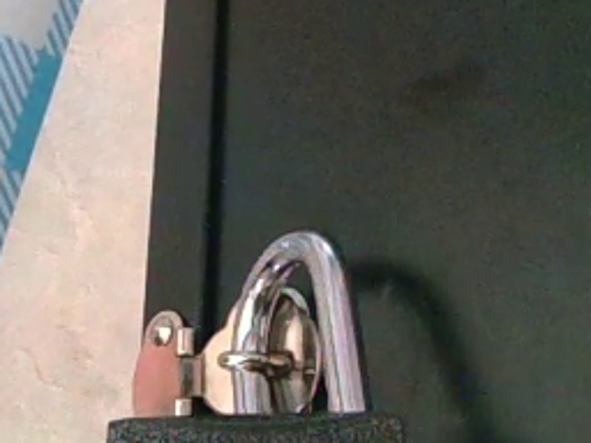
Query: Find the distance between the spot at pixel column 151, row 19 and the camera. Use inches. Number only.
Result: 20.2
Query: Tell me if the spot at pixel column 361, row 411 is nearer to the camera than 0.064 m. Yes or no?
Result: no
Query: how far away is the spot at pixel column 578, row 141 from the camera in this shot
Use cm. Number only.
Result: 10.8
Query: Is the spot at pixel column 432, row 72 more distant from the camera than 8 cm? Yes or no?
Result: yes
